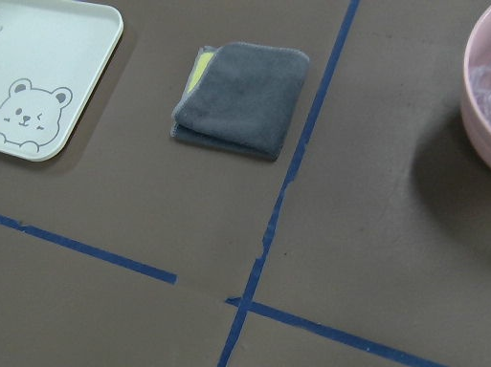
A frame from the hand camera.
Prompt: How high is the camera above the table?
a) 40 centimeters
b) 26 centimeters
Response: a

